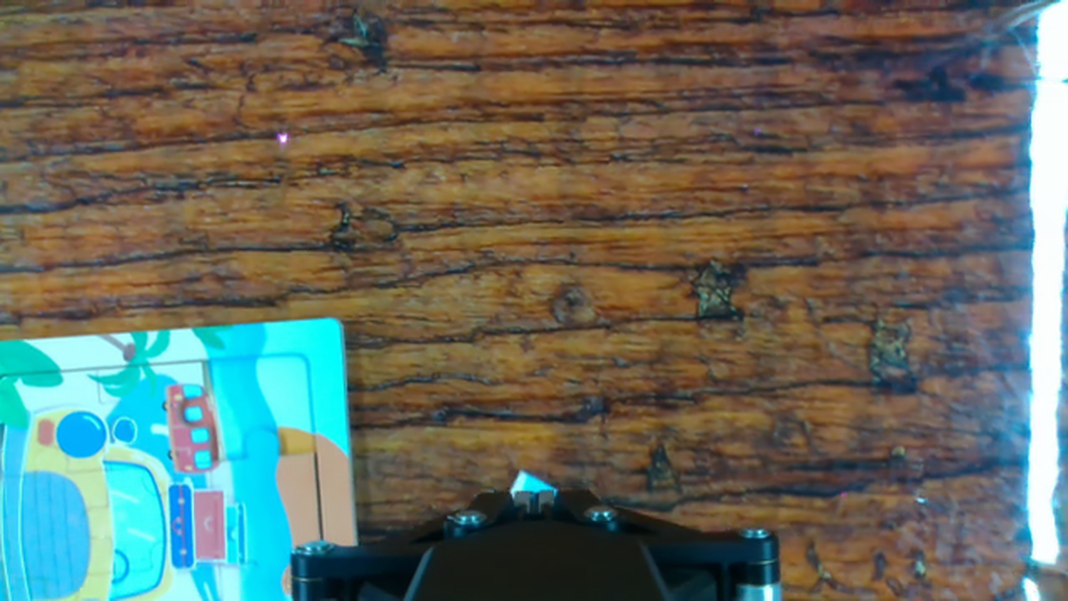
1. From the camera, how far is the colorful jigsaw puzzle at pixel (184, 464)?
29.9 cm
